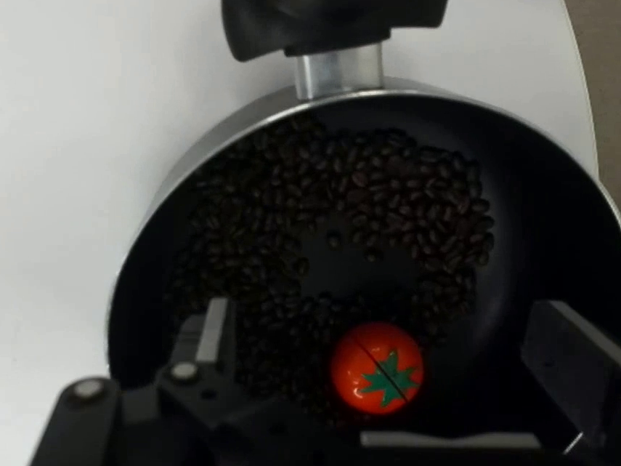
Question: width of the tomato? Reply in plain English.
Answer: Somewhere near 0.059 m.

